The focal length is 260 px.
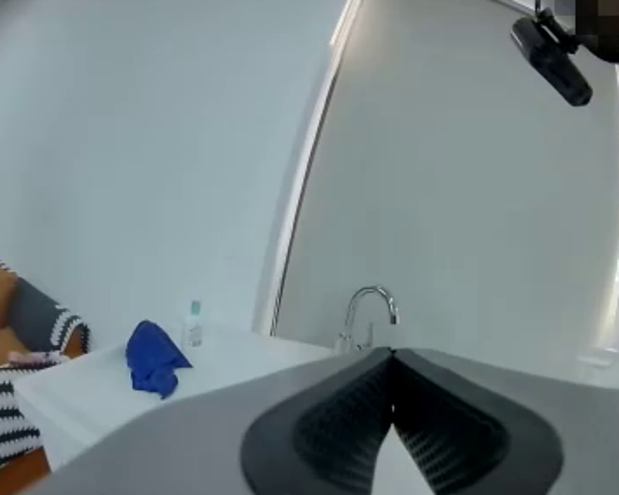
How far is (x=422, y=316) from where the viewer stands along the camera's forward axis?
92.7cm

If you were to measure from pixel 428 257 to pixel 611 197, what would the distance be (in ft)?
3.903

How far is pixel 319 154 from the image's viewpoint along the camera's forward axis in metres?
0.987

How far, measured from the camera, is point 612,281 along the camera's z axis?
2.590 feet

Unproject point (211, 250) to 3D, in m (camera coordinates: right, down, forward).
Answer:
(-0.299, 0.011, 0.828)

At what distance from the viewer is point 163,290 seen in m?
0.852

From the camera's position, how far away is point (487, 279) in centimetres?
89.4

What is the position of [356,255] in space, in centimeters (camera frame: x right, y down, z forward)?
(17.1, 3.0, 96.1)

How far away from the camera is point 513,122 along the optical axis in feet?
2.852

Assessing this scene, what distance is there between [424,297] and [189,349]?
2.589 feet

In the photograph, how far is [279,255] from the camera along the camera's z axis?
0.958m

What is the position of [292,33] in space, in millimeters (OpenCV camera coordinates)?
(-117, -789, 824)

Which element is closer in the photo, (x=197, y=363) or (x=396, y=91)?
(x=197, y=363)

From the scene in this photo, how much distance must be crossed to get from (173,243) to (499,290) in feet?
4.002

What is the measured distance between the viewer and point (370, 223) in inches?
37.64

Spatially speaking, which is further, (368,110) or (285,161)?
(368,110)

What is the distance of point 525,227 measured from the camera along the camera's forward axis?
86.9 centimetres

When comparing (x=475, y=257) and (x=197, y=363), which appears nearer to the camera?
(x=197, y=363)

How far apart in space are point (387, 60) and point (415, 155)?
0.486m

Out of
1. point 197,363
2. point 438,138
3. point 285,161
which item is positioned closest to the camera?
point 197,363

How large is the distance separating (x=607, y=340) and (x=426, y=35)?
6.344 feet

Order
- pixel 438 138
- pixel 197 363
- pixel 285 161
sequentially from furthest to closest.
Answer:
pixel 438 138, pixel 285 161, pixel 197 363

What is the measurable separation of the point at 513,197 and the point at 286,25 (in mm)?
1192
